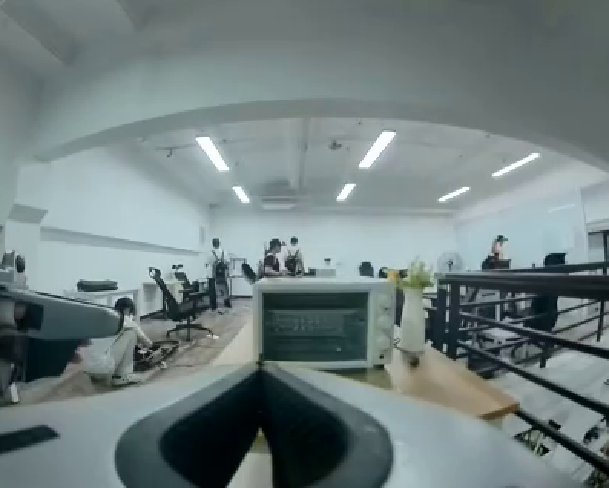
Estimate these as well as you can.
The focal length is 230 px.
Measure the straight-line distance from point column 135, row 91 to the oven at column 322, row 324. Round it.
2.1 meters

Please report the distance between the lens and the oven at column 322, row 324. Round it.
Roughly 0.7 meters from the viewpoint.

What's the as-the-crow-flies distance from point column 171, row 275 to the vase at column 418, row 313? Round it.
They're about 4.8 meters apart.

Distance from camera: which is greater, point column 121, row 157 or the vase at column 418, row 313?
Point column 121, row 157 sits farther back.

Give the depth of point column 215, row 212 relative to the camera. Round it.
Roughly 5.2 meters from the viewpoint.

Give me the depth of point column 114, row 161. Round it.
2.6 meters.

Would point column 171, row 275 be more than 3.2 meters from the camera in this shot?
yes

